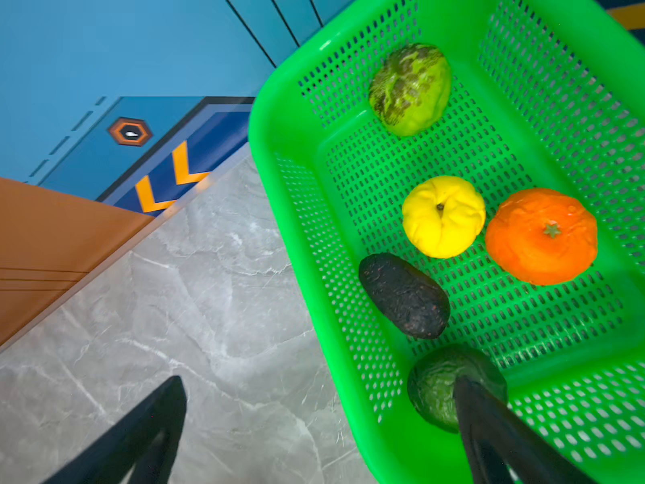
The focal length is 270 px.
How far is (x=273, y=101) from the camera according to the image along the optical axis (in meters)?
0.27

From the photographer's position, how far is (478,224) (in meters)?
0.22

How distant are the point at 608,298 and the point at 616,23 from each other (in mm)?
188

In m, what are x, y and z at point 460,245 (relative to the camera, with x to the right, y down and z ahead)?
(0.112, 0.003, 0.222)

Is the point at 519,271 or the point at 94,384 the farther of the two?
the point at 94,384

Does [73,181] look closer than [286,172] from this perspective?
No

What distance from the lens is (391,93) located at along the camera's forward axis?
261 mm

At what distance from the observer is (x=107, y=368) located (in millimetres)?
451

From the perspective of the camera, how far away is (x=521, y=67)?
9.21 inches

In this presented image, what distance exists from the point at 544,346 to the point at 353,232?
0.647ft

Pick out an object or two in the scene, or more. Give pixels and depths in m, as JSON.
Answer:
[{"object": "green basket", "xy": [289, 201], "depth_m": 0.251}]

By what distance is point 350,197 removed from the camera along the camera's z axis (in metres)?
0.32

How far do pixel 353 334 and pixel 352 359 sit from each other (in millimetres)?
23

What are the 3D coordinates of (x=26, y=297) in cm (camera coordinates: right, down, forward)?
(-57.4, 10.0, 52.2)

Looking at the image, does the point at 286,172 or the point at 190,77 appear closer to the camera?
the point at 286,172

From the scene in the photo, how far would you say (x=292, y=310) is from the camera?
0.34m

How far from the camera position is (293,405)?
1.053 ft

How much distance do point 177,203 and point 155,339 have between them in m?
0.21
